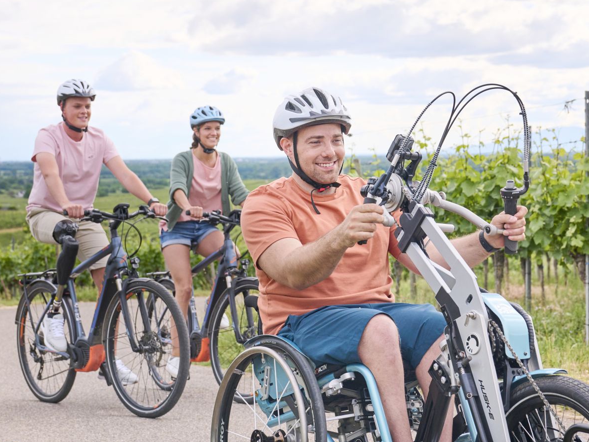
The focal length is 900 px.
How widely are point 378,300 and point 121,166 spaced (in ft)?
11.5

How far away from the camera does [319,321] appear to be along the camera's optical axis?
9.81 feet

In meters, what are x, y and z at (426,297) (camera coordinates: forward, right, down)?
(10.23, 1.51, 0.87)

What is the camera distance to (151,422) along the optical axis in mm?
5416

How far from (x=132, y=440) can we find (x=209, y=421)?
1.79 ft

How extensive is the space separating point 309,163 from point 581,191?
526 cm

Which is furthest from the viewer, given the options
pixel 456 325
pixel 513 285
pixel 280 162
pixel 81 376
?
pixel 280 162

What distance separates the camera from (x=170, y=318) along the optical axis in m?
5.61

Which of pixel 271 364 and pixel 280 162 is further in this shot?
pixel 280 162

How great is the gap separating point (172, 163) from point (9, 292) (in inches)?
460

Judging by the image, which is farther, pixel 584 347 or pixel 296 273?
pixel 584 347

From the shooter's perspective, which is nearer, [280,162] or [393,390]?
[393,390]

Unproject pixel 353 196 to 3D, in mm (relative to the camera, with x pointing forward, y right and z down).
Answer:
(3441, 227, -95)

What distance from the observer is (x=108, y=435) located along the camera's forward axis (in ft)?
16.7

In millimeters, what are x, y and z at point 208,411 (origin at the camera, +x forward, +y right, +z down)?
(5641, -536, 1189)

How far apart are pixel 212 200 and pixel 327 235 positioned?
3771 millimetres

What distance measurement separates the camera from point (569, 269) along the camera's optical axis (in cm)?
1407

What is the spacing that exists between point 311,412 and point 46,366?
150 inches

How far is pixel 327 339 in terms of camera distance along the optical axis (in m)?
2.90

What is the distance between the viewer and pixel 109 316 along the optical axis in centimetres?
577

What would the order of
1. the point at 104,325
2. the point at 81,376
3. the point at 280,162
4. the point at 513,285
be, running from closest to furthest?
1. the point at 104,325
2. the point at 81,376
3. the point at 513,285
4. the point at 280,162

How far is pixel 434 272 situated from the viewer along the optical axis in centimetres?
279

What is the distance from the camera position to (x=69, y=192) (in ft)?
20.1
